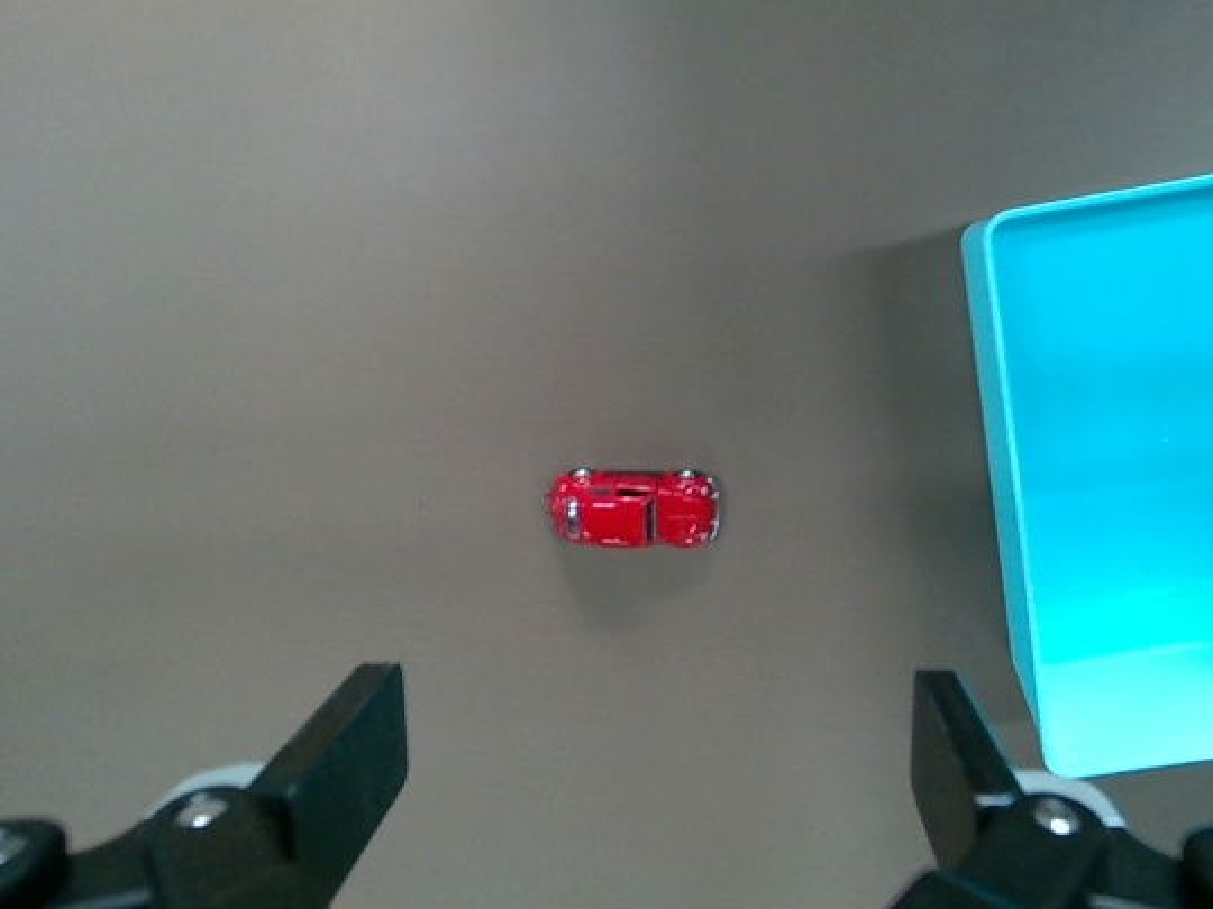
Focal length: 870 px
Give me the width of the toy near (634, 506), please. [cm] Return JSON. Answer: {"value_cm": 4.5}
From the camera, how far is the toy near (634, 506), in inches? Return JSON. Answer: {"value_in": 20.2}
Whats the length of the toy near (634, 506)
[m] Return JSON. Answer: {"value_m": 0.102}
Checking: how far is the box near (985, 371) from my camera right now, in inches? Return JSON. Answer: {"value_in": 20.0}
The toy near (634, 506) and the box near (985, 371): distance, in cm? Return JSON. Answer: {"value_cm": 22.0}
